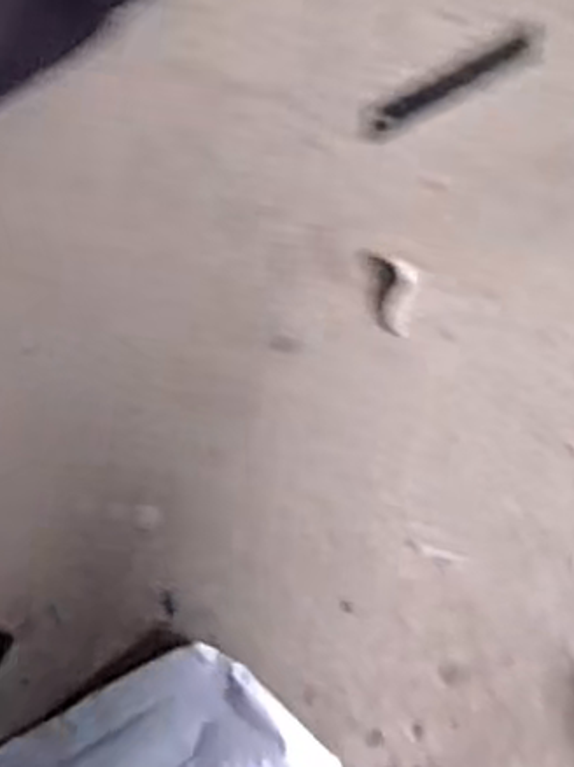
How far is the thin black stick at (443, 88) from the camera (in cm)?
66.6
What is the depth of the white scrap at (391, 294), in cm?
66.3
